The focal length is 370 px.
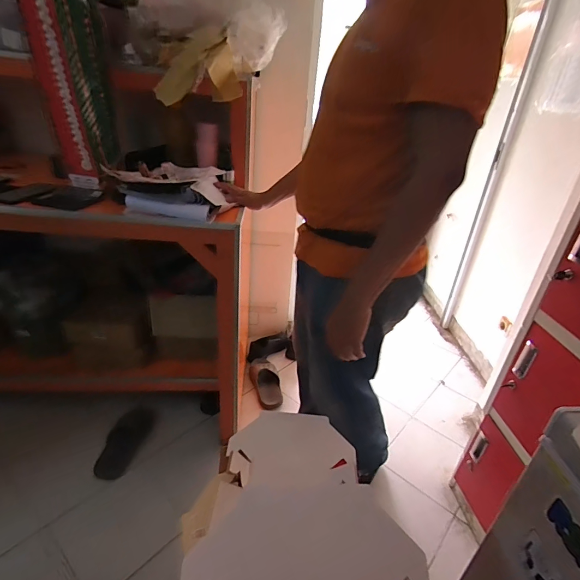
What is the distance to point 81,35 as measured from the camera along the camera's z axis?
84.5cm

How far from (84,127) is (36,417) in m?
1.01

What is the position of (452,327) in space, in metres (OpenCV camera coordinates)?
(0.905, 0.210, 2.032)

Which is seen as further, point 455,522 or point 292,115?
point 292,115

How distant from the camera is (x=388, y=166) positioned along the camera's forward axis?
71.5 centimetres

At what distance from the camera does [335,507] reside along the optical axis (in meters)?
0.76

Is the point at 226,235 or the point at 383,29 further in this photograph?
the point at 226,235

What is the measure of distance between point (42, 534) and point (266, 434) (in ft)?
2.16

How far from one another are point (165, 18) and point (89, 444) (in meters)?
1.29

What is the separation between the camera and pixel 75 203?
90.9 cm

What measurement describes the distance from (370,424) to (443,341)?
3.602 feet

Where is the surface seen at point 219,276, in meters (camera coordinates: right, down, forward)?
(-0.190, -0.035, 1.014)

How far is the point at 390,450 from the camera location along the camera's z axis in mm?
1326

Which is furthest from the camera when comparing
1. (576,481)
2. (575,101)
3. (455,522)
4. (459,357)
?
(459,357)

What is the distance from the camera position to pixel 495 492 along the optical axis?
3.399ft

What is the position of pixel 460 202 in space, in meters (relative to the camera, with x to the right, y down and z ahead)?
(0.940, -0.483, 2.023)

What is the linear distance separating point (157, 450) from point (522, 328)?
1181 mm

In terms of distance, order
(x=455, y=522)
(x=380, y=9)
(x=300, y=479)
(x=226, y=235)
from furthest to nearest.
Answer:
1. (x=455, y=522)
2. (x=226, y=235)
3. (x=300, y=479)
4. (x=380, y=9)

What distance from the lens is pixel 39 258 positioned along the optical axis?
120.1 centimetres

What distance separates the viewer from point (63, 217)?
913 millimetres

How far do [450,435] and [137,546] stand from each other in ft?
3.72

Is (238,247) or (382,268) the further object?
(238,247)

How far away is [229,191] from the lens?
3.639 ft
